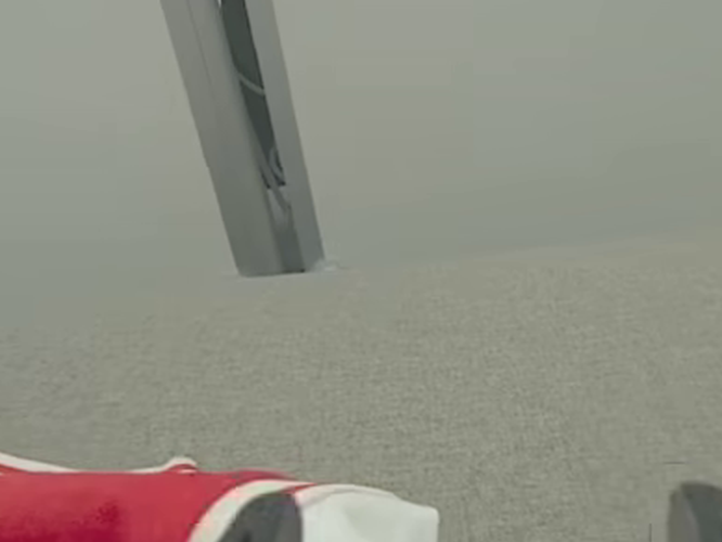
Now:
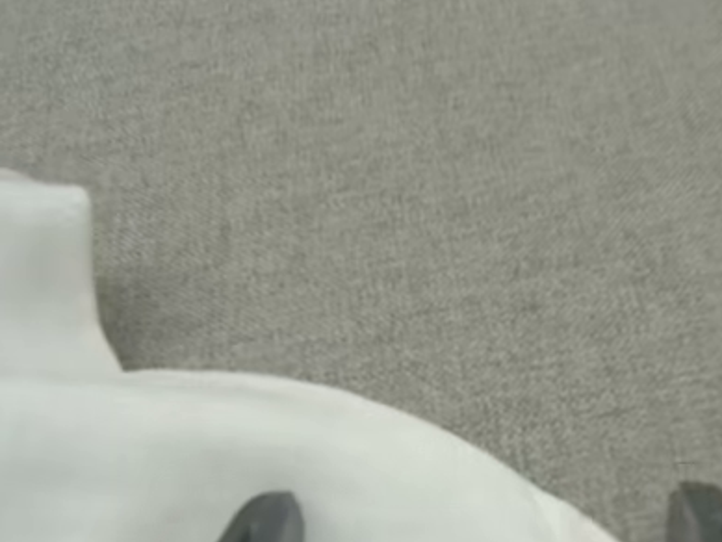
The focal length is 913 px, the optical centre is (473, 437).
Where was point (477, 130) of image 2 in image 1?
[620, 501]
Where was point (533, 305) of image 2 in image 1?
out of view
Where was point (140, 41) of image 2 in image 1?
[404, 426]
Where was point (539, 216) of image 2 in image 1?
out of view
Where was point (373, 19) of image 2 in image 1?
[550, 432]
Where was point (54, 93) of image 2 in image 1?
[352, 450]
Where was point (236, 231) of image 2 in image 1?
[482, 540]
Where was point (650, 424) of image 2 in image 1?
out of view
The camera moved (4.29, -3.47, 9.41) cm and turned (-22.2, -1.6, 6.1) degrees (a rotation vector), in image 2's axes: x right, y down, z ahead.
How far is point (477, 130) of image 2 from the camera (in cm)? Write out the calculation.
Match in image 1: (620, 501)
Lens distortion: small
With the camera's turn undone = (620, 501) rotated by (22.2, 1.6, -6.1) degrees = (642, 118)
Parallax in x = 642 - 477 = 165 px
Pixels from centre = 642 - 473 = 169 px
Depth = (focal length × move right - pixels from centre × move ahead) / parallax = (913 × 4.29 - 169 × 9.41) / 165 = (3916.77 - 1590.29) / 165 = 2326.48 / 165 = 14.1 cm
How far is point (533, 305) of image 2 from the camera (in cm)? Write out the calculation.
Match in image 1: out of view, so can't triangulate
Depth ≈ 12.1 cm
